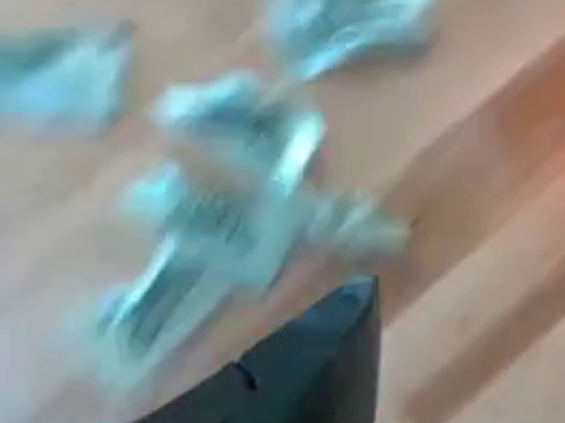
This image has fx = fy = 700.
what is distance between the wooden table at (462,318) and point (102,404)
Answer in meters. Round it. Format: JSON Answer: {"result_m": 0.13}
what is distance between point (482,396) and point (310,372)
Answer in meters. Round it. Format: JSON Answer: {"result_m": 0.21}
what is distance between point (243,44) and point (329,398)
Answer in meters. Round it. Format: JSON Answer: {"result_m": 0.21}
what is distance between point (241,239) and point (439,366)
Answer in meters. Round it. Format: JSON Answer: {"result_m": 0.09}
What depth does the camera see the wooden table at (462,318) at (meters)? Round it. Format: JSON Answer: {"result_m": 0.26}
